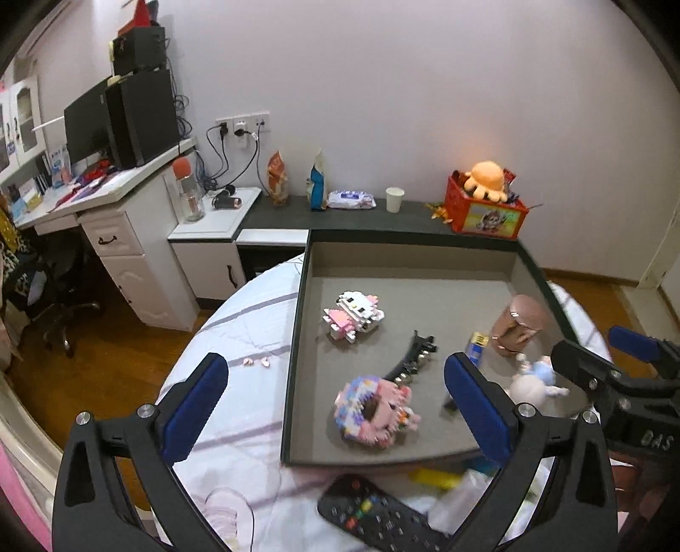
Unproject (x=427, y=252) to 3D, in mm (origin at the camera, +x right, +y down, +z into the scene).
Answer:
(114, -34, 305)

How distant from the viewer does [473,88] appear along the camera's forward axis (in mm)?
738

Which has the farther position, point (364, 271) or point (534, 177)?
point (534, 177)

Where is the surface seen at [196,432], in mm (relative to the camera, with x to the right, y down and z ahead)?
(-50, 55, 73)

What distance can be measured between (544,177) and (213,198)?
1.603 m

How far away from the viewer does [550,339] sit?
0.714 ft

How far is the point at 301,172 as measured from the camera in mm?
1089

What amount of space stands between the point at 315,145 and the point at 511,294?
3.174ft

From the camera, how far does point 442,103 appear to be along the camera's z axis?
2.673 feet

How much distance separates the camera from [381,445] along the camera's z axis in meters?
0.167

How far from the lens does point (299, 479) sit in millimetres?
158

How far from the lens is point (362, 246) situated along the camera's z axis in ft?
0.992

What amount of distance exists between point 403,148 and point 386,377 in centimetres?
102.6

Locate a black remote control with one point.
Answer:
(373, 515)

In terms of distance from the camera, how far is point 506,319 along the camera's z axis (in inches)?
8.56

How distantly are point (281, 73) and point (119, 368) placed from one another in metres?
1.507

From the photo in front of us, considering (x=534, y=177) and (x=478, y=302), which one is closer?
(x=478, y=302)

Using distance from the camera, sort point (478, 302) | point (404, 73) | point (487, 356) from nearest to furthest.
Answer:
point (487, 356) < point (478, 302) < point (404, 73)
